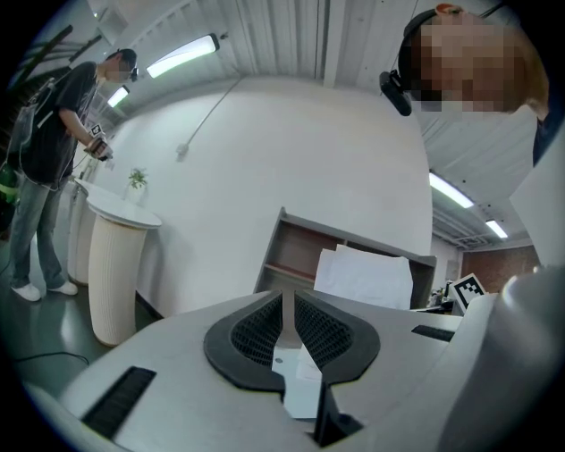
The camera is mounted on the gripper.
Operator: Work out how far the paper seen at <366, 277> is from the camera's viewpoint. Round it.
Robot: ~29 cm
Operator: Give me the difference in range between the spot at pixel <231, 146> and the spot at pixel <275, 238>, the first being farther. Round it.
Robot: ~18 cm
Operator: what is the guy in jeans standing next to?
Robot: He's standing next to a round white pedestal table with ribbed sides.
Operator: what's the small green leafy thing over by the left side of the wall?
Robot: A potted plant
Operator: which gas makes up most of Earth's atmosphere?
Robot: Nitrogen
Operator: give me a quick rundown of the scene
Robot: It's a fisheye view from a gripper in an indoor room with white walls and strip lights on the ceiling. A person in a dark T-shirt and jeans stands on the left near a white pedestal table, and another person wearing headgear leans in at the upper right. The dark gripper fingers are in the lower middle, with shelving and white sheets behind them.
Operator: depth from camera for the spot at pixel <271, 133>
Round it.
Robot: ~85 cm
